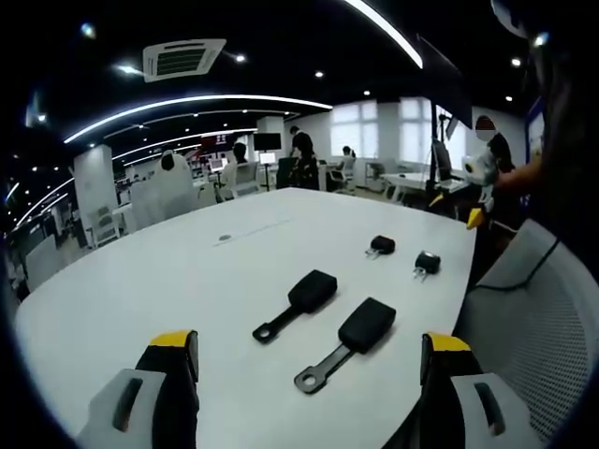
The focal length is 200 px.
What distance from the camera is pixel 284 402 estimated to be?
0.165m

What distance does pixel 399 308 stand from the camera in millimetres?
293

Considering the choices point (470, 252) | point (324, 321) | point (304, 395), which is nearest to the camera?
point (304, 395)

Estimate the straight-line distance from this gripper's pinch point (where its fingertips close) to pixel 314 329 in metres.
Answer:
0.173

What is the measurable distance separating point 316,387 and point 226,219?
0.737 m

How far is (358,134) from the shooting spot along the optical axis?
4.840 metres

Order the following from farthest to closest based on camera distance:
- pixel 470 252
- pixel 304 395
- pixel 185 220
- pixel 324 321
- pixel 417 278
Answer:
pixel 185 220 → pixel 470 252 → pixel 417 278 → pixel 324 321 → pixel 304 395

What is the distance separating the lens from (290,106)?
5424 mm

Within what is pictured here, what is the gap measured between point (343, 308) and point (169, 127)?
7209 millimetres

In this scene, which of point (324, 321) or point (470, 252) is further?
point (470, 252)

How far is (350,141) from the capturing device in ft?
16.791

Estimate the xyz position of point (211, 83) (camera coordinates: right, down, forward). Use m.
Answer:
(-2.282, -3.631, 3.150)

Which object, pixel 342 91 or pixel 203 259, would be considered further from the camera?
pixel 342 91

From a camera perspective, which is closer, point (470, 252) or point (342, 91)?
point (470, 252)

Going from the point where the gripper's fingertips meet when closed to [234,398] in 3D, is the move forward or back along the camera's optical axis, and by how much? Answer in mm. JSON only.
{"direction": "forward", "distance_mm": 50}

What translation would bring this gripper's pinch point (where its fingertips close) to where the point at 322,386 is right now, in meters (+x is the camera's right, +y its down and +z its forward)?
(0.013, 0.115, 0.069)

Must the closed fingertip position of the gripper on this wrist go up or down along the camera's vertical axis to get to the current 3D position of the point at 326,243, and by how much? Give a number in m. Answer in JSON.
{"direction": "up", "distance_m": 0.045}

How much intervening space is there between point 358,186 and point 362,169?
44.5 cm

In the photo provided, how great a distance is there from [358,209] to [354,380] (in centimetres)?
71.1

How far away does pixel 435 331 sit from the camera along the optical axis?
9.16 inches

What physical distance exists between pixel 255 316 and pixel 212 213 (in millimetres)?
737

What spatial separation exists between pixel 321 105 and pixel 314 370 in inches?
252.78

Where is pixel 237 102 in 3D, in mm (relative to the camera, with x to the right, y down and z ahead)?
(-2097, -4014, 4550)

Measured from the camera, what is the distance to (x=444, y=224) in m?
0.625

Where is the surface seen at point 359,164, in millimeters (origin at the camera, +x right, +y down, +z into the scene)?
(1301, -1888, 4656)

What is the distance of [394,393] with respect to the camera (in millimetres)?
161

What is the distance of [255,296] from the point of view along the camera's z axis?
13.45 inches
